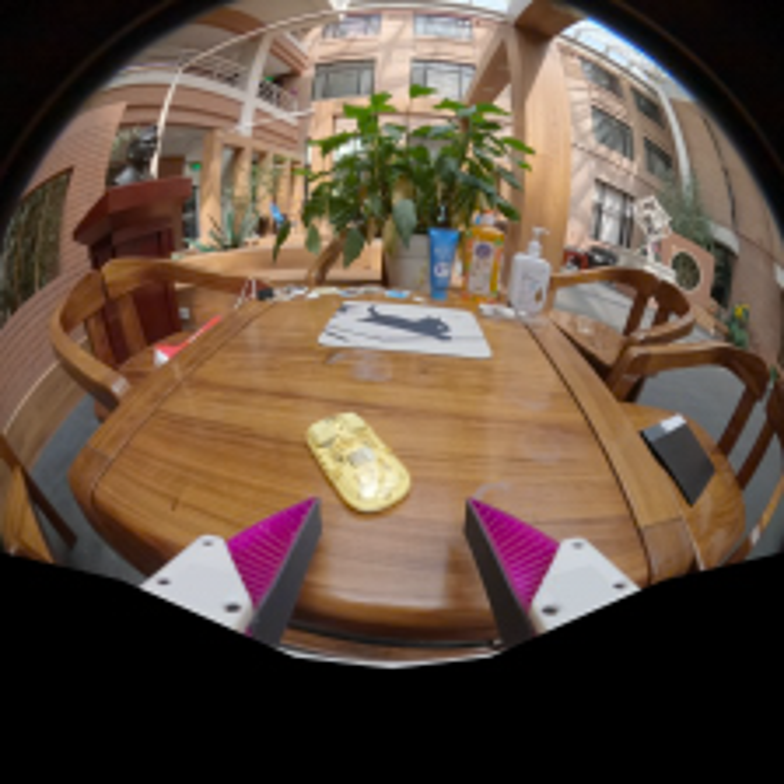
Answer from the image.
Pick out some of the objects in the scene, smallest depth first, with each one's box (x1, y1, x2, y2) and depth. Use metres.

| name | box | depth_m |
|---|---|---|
| yellow case | [308, 413, 410, 511] | 0.234 |
| white placemat | [318, 301, 494, 357] | 0.505 |
| orange bottle | [462, 214, 504, 304] | 0.572 |
| blue tube | [427, 228, 458, 301] | 0.588 |
| white pump bottle | [508, 228, 550, 315] | 0.590 |
| green potted plant | [301, 94, 532, 284] | 0.873 |
| wooden chair | [304, 231, 388, 287] | 1.075 |

